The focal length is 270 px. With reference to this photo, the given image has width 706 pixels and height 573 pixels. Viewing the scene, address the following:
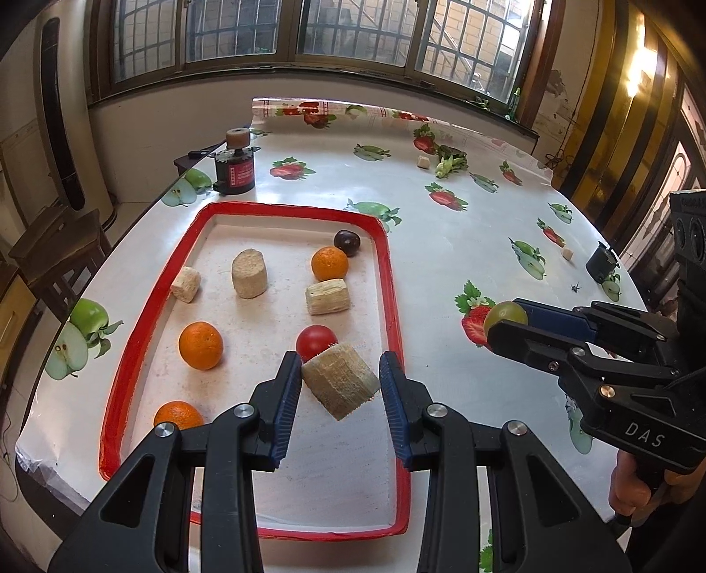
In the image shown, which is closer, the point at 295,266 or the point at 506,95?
the point at 295,266

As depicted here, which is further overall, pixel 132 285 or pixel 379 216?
pixel 379 216

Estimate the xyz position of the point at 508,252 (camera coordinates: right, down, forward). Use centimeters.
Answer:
(23.9, -5.2, 36.7)

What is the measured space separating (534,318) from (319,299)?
0.161 meters

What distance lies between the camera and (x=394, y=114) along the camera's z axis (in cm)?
50.5

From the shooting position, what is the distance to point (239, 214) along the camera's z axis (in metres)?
0.292

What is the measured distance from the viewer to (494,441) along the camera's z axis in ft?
0.218

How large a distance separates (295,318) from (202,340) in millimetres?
84

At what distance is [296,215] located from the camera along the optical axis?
0.299m

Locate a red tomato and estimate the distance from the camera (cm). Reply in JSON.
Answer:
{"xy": [316, 341], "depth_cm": 19.1}

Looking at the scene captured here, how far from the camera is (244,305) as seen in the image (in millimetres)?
229

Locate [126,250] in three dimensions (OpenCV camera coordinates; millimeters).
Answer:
(-250, -41, 224)

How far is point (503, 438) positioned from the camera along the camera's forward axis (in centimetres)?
6.4

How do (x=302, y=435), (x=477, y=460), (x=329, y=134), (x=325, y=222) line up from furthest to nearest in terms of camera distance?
(x=329, y=134) > (x=325, y=222) > (x=302, y=435) > (x=477, y=460)

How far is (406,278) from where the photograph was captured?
0.289 m

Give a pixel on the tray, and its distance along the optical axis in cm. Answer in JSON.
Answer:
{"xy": [389, 282], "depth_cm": 24.7}

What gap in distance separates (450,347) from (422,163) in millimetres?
411

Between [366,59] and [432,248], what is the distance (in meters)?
1.317

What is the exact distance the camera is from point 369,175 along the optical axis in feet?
1.457

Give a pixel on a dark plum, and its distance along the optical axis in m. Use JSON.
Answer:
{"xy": [347, 242], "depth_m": 0.280}
